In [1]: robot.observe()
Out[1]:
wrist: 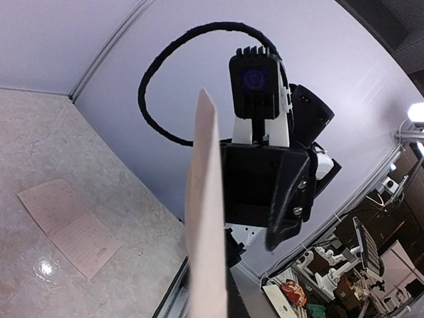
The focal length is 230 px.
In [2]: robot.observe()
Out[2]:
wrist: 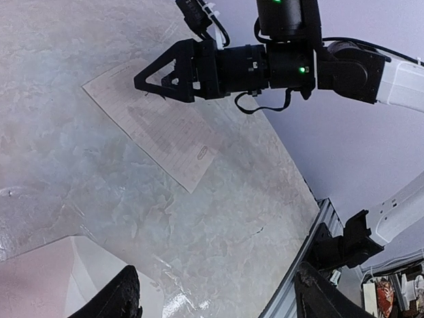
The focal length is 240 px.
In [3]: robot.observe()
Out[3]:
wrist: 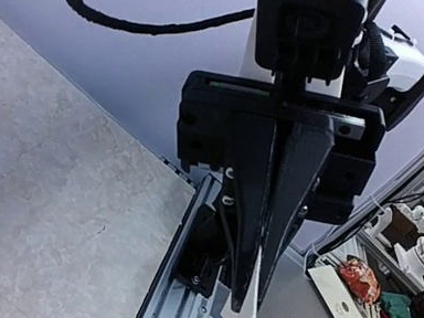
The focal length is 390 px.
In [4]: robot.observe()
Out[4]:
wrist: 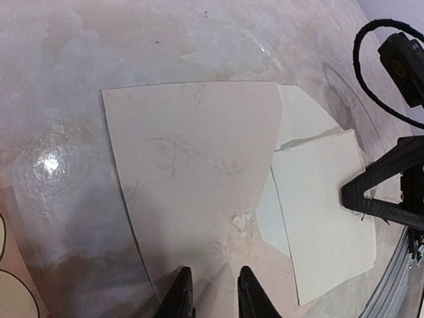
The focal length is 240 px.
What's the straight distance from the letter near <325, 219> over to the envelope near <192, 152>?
about 0.10 meters
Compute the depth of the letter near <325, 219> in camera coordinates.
about 0.14 meters
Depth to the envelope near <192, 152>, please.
about 0.11 meters
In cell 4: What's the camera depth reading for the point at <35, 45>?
about 0.08 meters
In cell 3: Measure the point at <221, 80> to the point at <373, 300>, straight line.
about 0.85 meters
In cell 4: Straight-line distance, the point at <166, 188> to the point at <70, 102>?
about 0.06 meters
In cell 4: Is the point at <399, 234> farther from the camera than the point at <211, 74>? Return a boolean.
true
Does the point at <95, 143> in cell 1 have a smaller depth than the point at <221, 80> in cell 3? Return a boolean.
false
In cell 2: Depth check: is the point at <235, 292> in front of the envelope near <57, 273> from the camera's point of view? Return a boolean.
false
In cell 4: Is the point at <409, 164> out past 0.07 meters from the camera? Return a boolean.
true
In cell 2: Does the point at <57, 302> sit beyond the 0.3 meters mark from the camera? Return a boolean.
false
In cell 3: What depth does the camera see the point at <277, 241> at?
about 0.14 meters
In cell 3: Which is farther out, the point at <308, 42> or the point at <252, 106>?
the point at <252, 106>
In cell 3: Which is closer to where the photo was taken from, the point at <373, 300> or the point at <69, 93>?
the point at <69, 93>
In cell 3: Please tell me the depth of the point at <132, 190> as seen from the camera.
about 0.62 meters
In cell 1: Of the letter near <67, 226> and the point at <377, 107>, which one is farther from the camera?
the point at <377, 107>
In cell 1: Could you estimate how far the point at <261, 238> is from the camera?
about 0.77 meters
